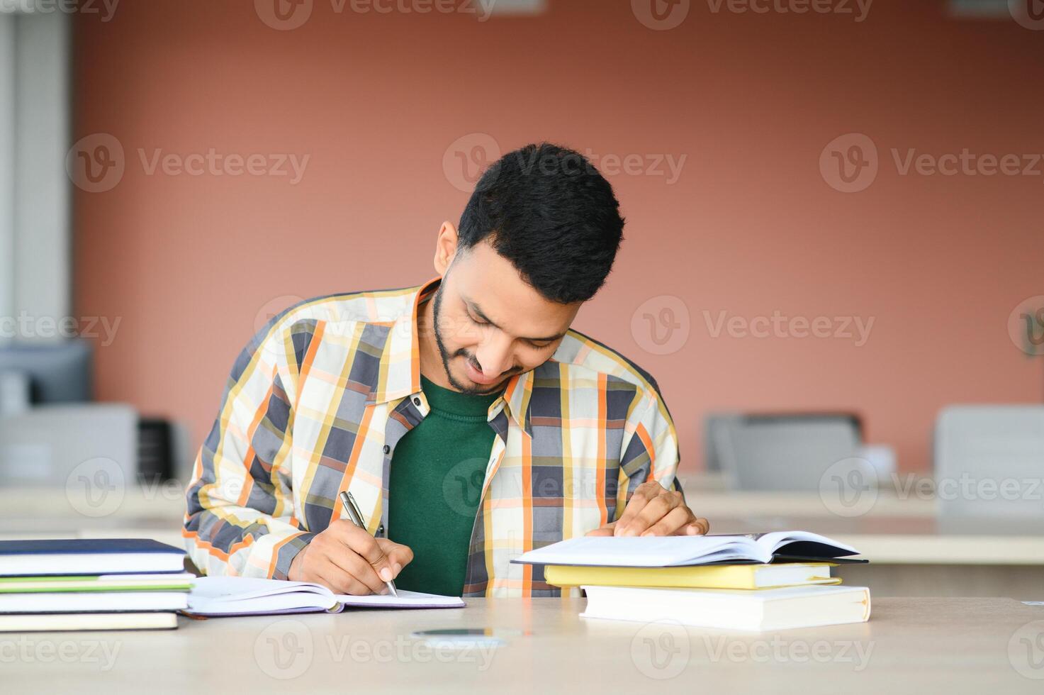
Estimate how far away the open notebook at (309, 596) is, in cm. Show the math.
Edges: (188, 596), (460, 598)
True size ≈ 20.8 cm
Apparent size = √((460 − 188)² + (598 − 596)²) = 272 px
Focal length ≈ 2540 px
Distance from the camera = focal length × true size ÷ apparent size = 2540 × 20.8 ÷ 272 = 194.2 cm
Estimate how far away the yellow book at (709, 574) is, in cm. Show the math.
Edges: (545, 579), (831, 575)
True size ≈ 21.7 cm
Apparent size = √((831 − 545)² + (579 − 575)²) = 286 px
Distance from the camera = focal length × true size ÷ apparent size = 2540 × 21.7 ÷ 286 = 192.7 cm
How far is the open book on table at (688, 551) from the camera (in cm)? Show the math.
Edges: (513, 558), (851, 547)
True size ≈ 25.5 cm
Apparent size = √((851 − 513)² + (558 − 547)²) = 338 px
Distance from the camera = focal length × true size ÷ apparent size = 2540 × 25.5 ÷ 338 = 191.6 cm
